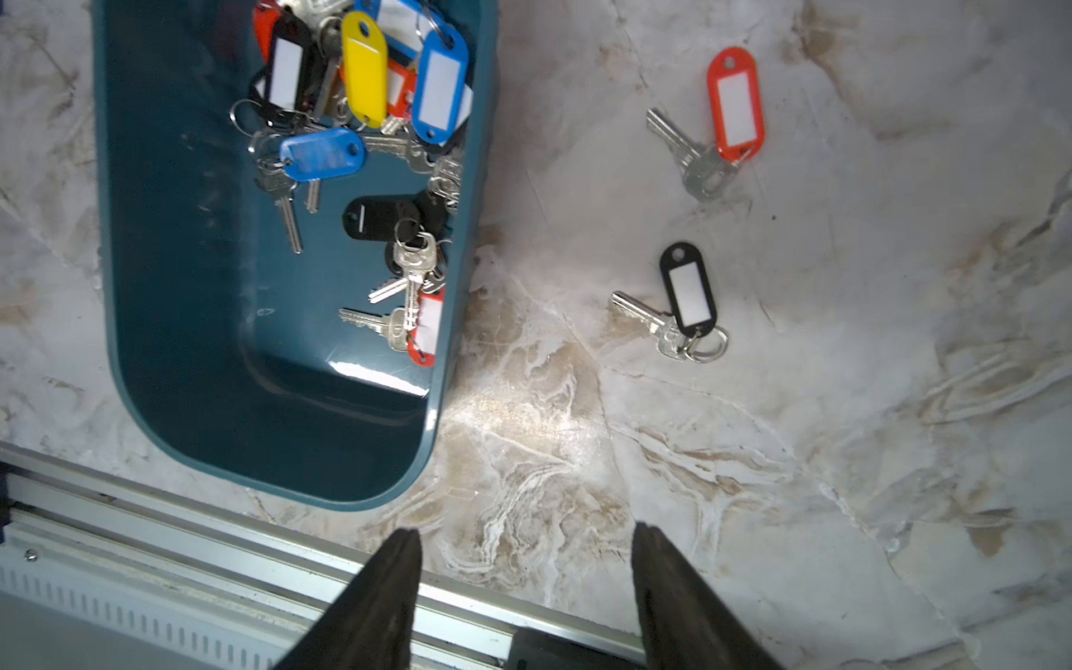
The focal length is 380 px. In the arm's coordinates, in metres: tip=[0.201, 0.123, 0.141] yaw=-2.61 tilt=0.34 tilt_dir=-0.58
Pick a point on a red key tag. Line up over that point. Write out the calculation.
Red key tag: at (731, 73)
Going straight down, the gripper lands at: (565, 387)
Error right in the picture ≈ 0.077 m
Error up in the picture ≈ 0.152 m
Picture right, in the arm's axes = (cos(yaw), sin(yaw)) = (cos(-2.61), sin(-2.61)) = (-0.862, -0.507)
Picture up, in the arm's axes = (-sin(yaw), cos(yaw)) = (0.507, -0.862)
Move = error right * picture right + error up * picture up = 0.077 * (-0.862, -0.507) + 0.152 * (0.507, -0.862) = (0.011, -0.170) m
Goal = tip + move = (0.201, 0.123) + (0.011, -0.170) = (0.212, -0.047) m
Distance to move = sqrt(0.011^2 + (-0.170)^2) = 0.170 m
Lined up before moving (within 0.02 m)? 0.170 >= 0.02, so no
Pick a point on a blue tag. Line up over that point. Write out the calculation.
Blue tag: at (325, 154)
Going straight down, the gripper lands at: (565, 387)
Error right in the picture ≈ -0.133 m
Error up in the picture ≈ 0.121 m
Picture right, in the arm's axes = (cos(yaw), sin(yaw)) = (cos(-2.61), sin(-2.61)) = (-0.862, -0.507)
Picture up, in the arm's axes = (-sin(yaw), cos(yaw)) = (0.507, -0.862)
Move = error right * picture right + error up * picture up = -0.133 * (-0.862, -0.507) + 0.121 * (0.507, -0.862) = (0.176, -0.037) m
Goal = tip + move = (0.201, 0.123) + (0.176, -0.037) = (0.377, 0.086) m
Distance to move = sqrt(0.176^2 + (-0.037)^2) = 0.180 m
Lined up before moving (within 0.02 m)? 0.180 >= 0.02, so no
